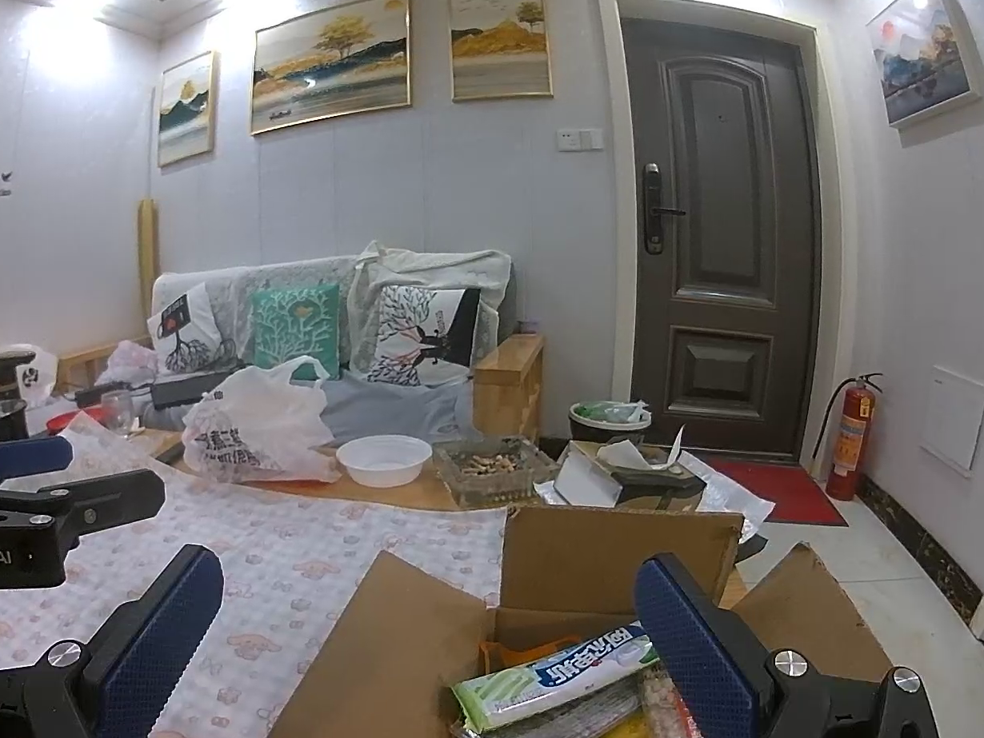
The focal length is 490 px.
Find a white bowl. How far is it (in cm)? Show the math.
Location: (378, 461)
Endpoints: (339, 461), (425, 461)
Apparent size = 425 - 339 = 86 px
Physical size: about 12.6 cm
Distance from the camera = focal length * physical size / apparent size = 490 * 12.6 / 86 = 71.8 cm
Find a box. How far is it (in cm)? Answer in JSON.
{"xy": [361, 732], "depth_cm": 16.3}
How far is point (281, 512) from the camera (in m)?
0.616
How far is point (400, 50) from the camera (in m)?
1.648
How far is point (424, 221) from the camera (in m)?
1.843
